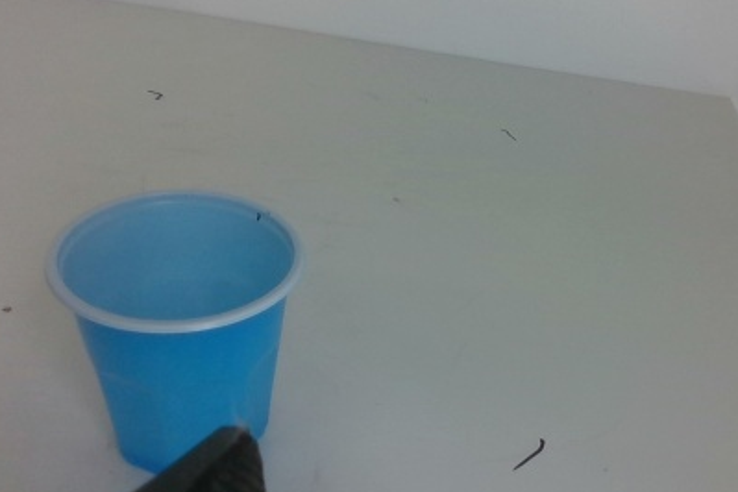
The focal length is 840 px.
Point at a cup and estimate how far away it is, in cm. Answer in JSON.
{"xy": [172, 269], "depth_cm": 29.4}
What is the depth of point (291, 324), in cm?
34.7
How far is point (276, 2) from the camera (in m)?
0.603
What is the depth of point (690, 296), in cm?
41.1
